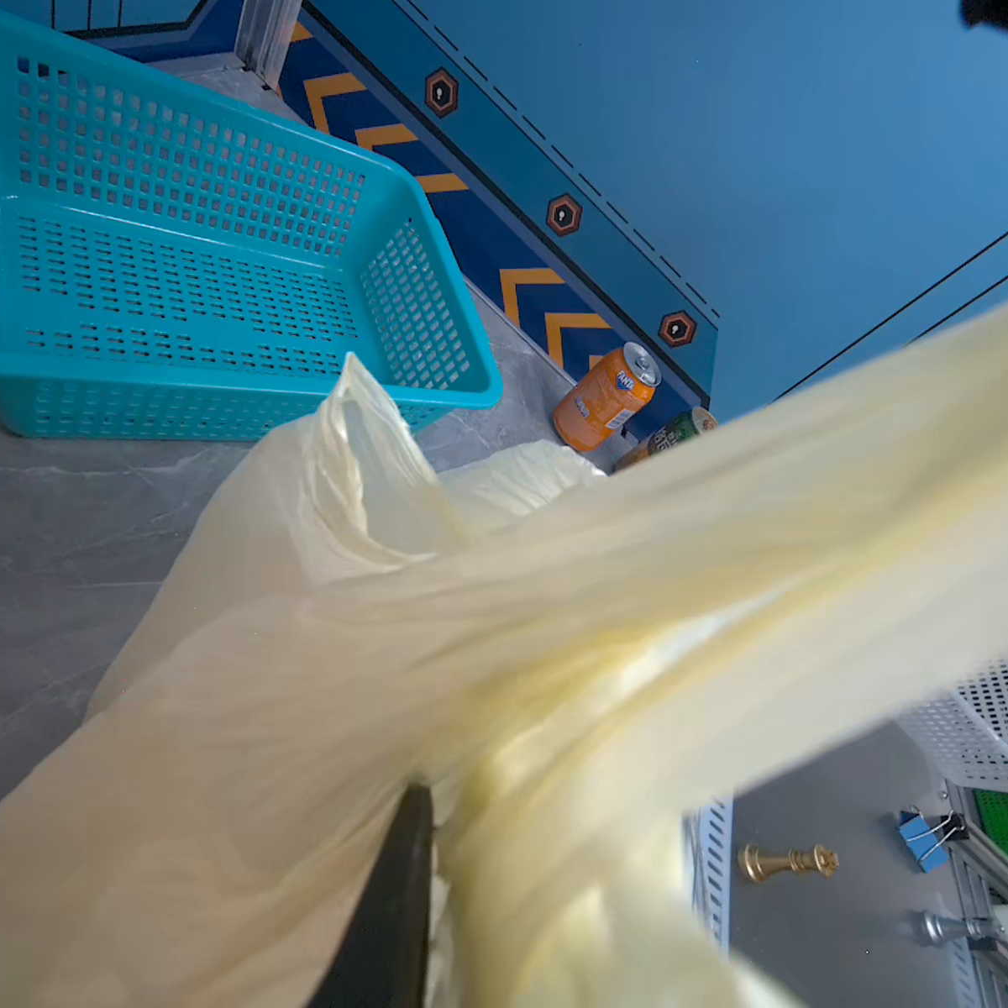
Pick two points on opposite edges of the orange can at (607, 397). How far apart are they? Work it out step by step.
Actual size ≈ 6.4 cm
Edge pixels: (586, 375), (628, 419)
Apparent size = √((628 − 586)² + (419 − 375)²) = 61 px
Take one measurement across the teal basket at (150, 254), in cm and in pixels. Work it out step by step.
Actual size ≈ 25.1 cm
Edge pixels: (187, 437), (194, 85)
Apparent size = √((194 − 187)² + (437 − 85)²) = 352 px
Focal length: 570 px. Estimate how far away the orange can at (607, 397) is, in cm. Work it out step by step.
Distance = focal length × actual size ÷ apparent size = 570 × 6.4 ÷ 61 = 59.8 cm
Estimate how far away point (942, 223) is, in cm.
58.5
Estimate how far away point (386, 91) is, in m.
0.693
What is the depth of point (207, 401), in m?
0.346
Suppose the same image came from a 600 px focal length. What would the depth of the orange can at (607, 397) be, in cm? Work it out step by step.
Distance = focal length × actual size ÷ apparent size = 600 × 6.4 ÷ 61 = 63.0 cm
